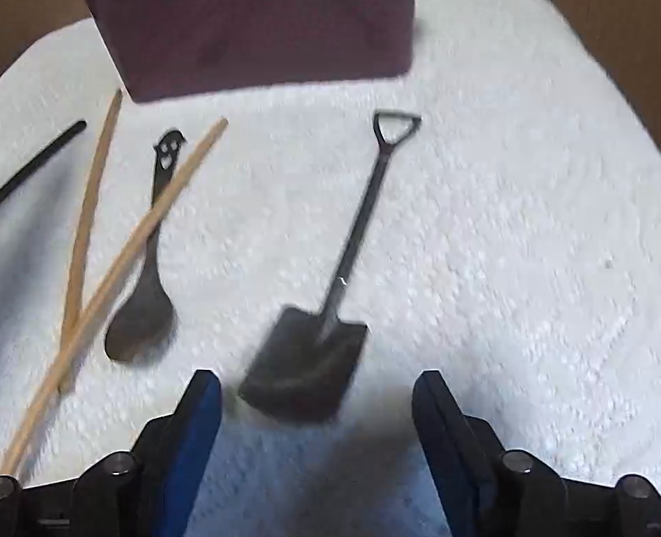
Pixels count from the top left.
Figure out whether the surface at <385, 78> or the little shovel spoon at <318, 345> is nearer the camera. little shovel spoon at <318, 345>
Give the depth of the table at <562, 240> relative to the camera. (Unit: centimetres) 15.1
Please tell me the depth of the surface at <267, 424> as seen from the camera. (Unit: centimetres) 12.3
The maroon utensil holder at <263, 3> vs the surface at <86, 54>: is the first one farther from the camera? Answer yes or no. No
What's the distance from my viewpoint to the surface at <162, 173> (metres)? 0.190
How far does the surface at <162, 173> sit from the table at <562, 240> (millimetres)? 179
